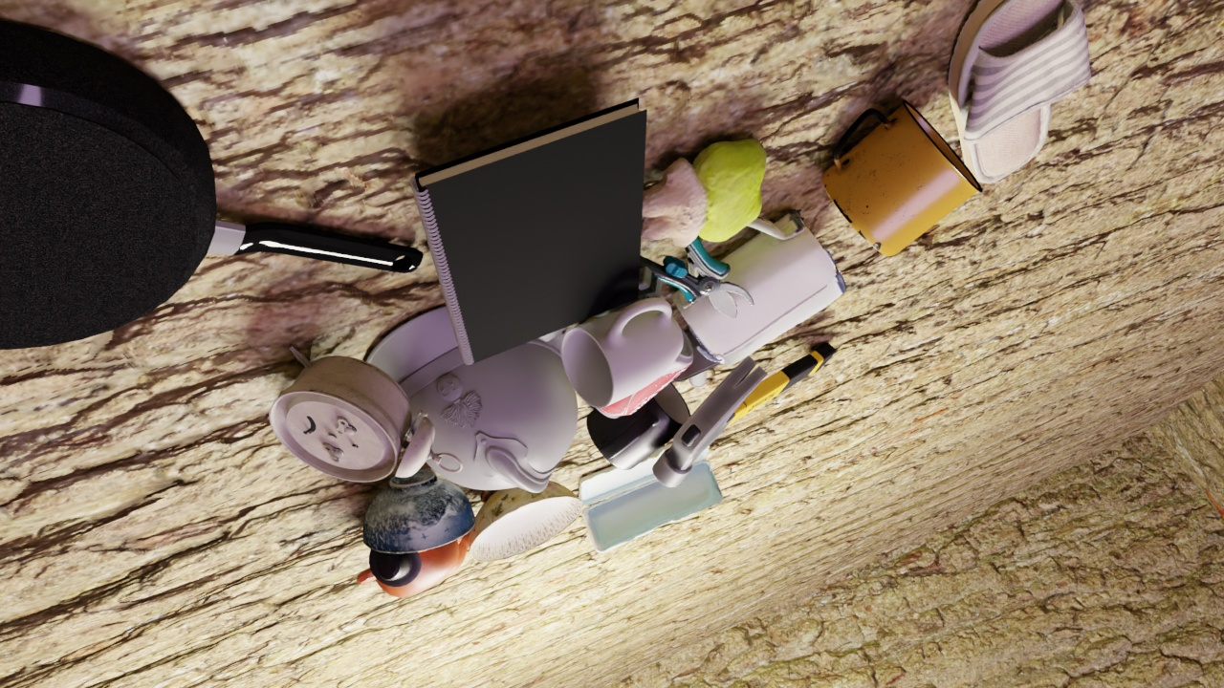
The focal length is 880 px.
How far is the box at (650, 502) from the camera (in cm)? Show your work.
Endpoints: (583, 518), (710, 467)
True size: about 18.5 cm
Apparent size = sqrt((710 - 583)^2 + (518 - 467)^2) = 137 px
Depth = focal length * true size / apparent size = 880 * 18.5 / 137 = 118.8 cm
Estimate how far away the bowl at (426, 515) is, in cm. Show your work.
Endpoints: (364, 517), (475, 517)
True size: about 11.4 cm
Apparent size = 475 - 364 = 111 px
Depth = focal length * true size / apparent size = 880 * 11.4 / 111 = 90.4 cm
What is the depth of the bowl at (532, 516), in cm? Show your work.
Endpoints: (473, 529), (582, 511)
True size: about 13.2 cm
Apparent size = sqrt((582 - 473)^2 + (529 - 511)^2) = 110 px
Depth = focal length * true size / apparent size = 880 * 13.2 / 110 = 105.6 cm
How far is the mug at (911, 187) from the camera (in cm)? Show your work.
Endpoints: (853, 122), (933, 226)
True size: about 11.2 cm
Apparent size = sqrt((933 - 853)^2 + (226 - 122)^2) = 131 px
Depth = focal length * true size / apparent size = 880 * 11.2 / 131 = 75.2 cm
